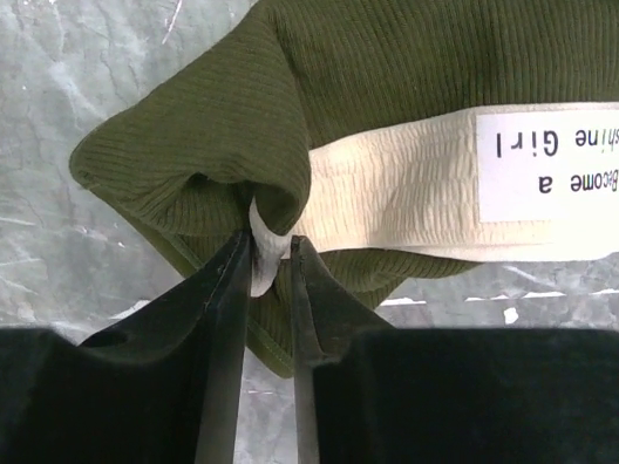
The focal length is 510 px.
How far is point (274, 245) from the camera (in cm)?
14.2
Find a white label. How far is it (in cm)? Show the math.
Location: (566, 165)
Opposite edges: (567, 110), (571, 217)
Size in the image = √((571 − 567)² + (217 − 110)²) = 107 px
Physical size ≈ 2.8 cm
Distance = focal length × physical size ÷ size in the image = 510 × 2.8 ÷ 107 = 13.3 cm
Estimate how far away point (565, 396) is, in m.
0.030
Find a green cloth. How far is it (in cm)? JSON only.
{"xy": [612, 7], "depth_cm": 13.2}
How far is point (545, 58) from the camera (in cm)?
12.7
